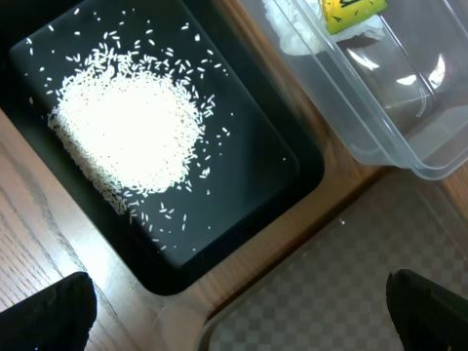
If the image gets a direction arrow showing which way the gripper must move to reach the yellow-green wrapper, does it point left or right?
=> Right
In the camera's view, which way, right or left, should the yellow-green wrapper be pushed to move it away from the gripper?
=> Right
